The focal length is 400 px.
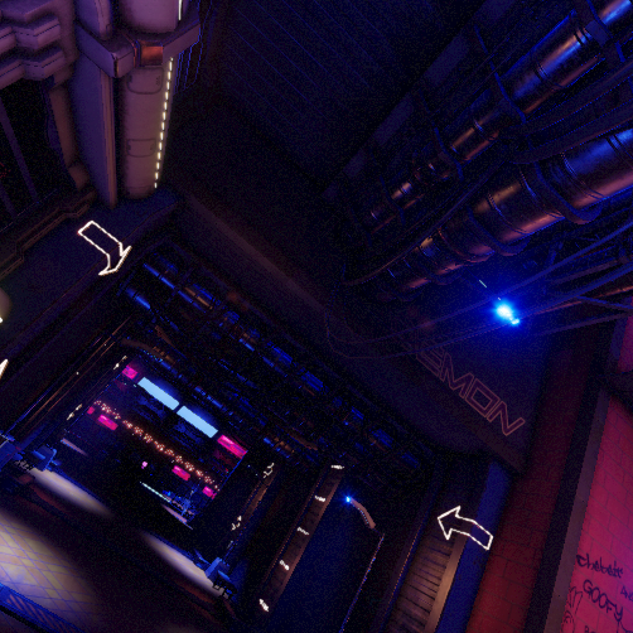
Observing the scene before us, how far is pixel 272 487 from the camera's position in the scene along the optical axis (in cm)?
2697

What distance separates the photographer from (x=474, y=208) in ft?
26.3

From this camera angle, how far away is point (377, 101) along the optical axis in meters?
9.55

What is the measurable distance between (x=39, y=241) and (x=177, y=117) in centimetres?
478

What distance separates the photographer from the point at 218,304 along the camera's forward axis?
1430 cm

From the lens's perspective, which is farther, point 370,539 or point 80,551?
point 370,539

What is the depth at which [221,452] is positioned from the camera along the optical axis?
148 feet

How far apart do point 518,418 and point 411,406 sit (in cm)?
370

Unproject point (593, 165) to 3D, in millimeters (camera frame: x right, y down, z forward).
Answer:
(4263, -2329, 6169)

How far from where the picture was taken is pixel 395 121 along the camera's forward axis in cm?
928

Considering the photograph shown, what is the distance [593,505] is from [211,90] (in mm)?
16009

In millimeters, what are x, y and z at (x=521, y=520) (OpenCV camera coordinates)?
(6083, 6027, 12099)

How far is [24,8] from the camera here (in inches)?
190

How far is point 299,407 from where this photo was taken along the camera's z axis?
15754 mm

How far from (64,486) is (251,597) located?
11.3 meters

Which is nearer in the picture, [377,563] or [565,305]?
[565,305]

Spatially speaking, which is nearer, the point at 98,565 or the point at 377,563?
the point at 98,565

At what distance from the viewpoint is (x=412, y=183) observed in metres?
9.15

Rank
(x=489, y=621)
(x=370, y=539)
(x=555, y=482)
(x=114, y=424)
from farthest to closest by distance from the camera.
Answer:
(x=114, y=424), (x=370, y=539), (x=555, y=482), (x=489, y=621)

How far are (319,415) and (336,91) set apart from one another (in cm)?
1125

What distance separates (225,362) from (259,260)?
506 cm

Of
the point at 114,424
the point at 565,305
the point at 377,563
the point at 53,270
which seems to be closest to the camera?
the point at 53,270

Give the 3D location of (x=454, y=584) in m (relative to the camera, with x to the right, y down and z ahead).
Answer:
(3.88, 7.51, 11.48)
